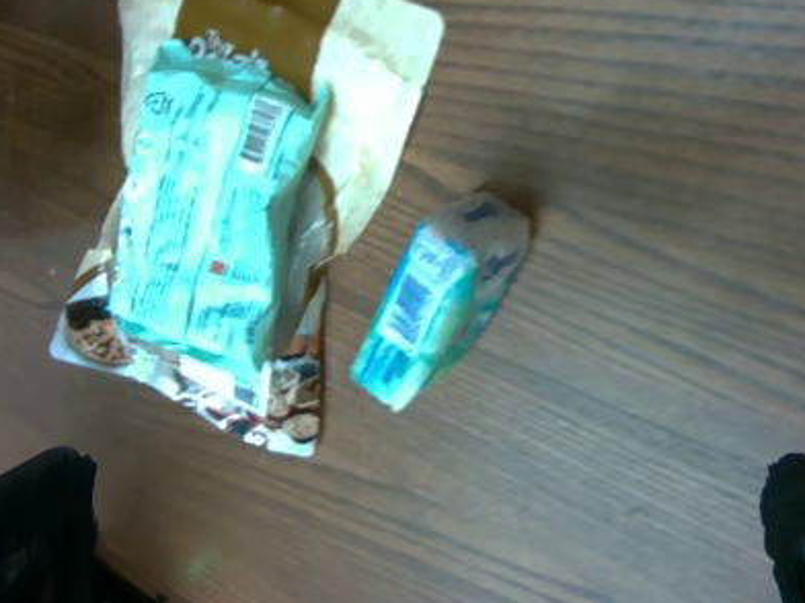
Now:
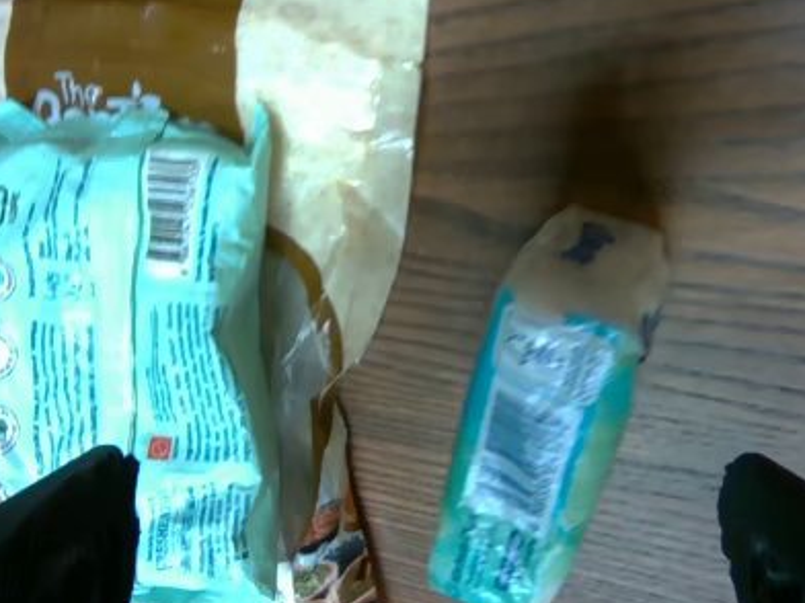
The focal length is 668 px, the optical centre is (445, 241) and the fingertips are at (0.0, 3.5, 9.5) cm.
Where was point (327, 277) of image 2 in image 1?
[338, 195]
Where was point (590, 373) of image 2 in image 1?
[451, 272]
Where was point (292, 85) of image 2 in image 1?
[347, 78]
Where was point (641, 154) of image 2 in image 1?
[534, 174]
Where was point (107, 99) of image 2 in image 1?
[235, 54]
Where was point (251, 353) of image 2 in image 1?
[283, 227]
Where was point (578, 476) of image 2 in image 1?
[436, 326]
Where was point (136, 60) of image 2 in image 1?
[259, 37]
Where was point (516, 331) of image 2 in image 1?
[422, 243]
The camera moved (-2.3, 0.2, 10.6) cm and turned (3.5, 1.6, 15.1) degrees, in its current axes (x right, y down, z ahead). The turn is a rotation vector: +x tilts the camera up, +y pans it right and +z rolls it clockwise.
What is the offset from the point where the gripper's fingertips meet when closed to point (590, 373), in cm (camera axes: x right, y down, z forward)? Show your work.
Same point in image 1: (451, 272)
Lens distortion: small
With the camera's turn undone = (451, 272) rotated by (-3.5, -1.6, -15.1) degrees = (446, 312)
Shift in x = 446 - 590 = -144 px
Pixels from centre = 446 - 445 = 1 px
Depth = (focal length × move right - pixels from centre × move ahead) / shift = (668 × (-2.3) - 1 × 10.6) / (-144) = (-1536.4 - 10.6) / (-144) = -1547 / (-144) = 10.7 cm
Right of the camera = (x - centre x) × depth / focal length = (590 - 445) × 10.7 / 668 = 2.3 cm
Down from the camera = (y - centre y) × depth / focal length = (373 - 241) × 10.7 / 668 = 2.1 cm
From the fingertips = (right, down, depth) - fingertips = (2.3, 2.1, 10.7) - (0.0, 3.5, 9.5) = (2.3, -1.4, 1.2) cm
Between the fingers? no
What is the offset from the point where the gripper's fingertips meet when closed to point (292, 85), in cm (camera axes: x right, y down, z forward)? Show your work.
Same point in image 1: (347, 78)
Lens distortion: small
With the camera's turn undone = (347, 78) rotated by (-3.5, -1.6, -15.1) degrees = (296, 153)
Shift in y = 153 - 85 = 68 px
Pixels from centre = 153 - 241 = -88 px
Depth = (focal length × move down - pixels from centre × move ahead) / shift = (668 × 0.2 - (-88) × 10.6) / 68 = (133.6 - (-932.8)) / 68 = 1066.4 / 68 = 15.7 cm
Right of the camera = (x - centre x) × depth / focal length = (292 - 445) × 15.7 / 668 = -3.6 cm
Down from the camera = (y - centre y) × depth / focal length = (85 - 241) × 15.7 / 668 = -3.7 cm
From the fingertips = (right, down, depth) - fingertips = (-3.6, -3.7, 15.7) - (0.0, 3.5, 9.5) = (-3.6, -7.2, 6.2) cm
Between the fingers? no
